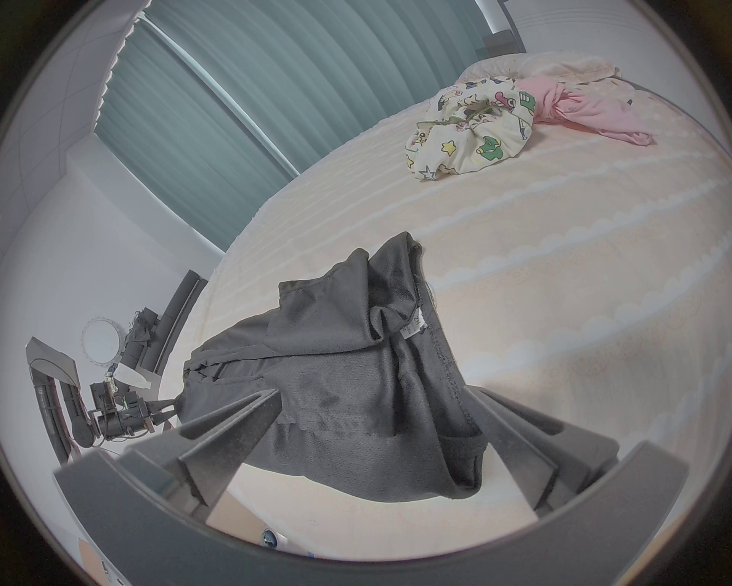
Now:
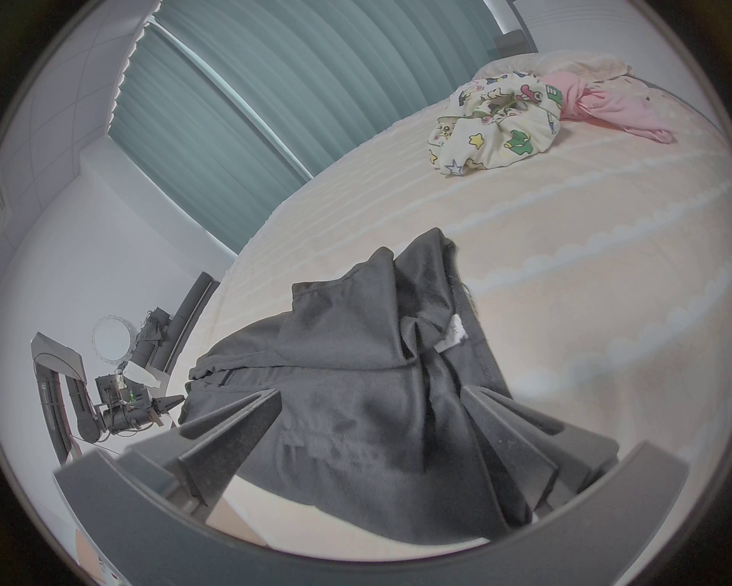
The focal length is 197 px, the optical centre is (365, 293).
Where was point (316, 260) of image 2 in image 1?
[301, 259]
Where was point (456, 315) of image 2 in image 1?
[419, 308]
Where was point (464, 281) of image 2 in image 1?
[426, 279]
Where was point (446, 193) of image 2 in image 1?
[419, 197]
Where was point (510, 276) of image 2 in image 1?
[466, 274]
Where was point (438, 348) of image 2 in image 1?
[404, 335]
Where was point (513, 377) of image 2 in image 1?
[463, 360]
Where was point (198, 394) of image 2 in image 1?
[194, 384]
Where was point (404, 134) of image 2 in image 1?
[388, 134]
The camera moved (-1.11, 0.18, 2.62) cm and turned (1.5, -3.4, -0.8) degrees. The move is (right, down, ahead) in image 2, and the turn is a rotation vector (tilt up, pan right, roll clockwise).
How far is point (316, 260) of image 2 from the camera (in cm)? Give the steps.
In image 1: (301, 259)
Lens distortion: small
With the camera's turn undone = (301, 259) rotated by (-1.5, 3.4, 0.8) degrees = (314, 264)
Parallax in y = 264 - 260 = 4 px, too small to triangulate
Estimated depth ≈ 32.6 cm
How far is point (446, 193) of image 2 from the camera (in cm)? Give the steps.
In image 1: (419, 197)
Lens distortion: too large to triangulate
Estimated depth ≈ 22.3 cm
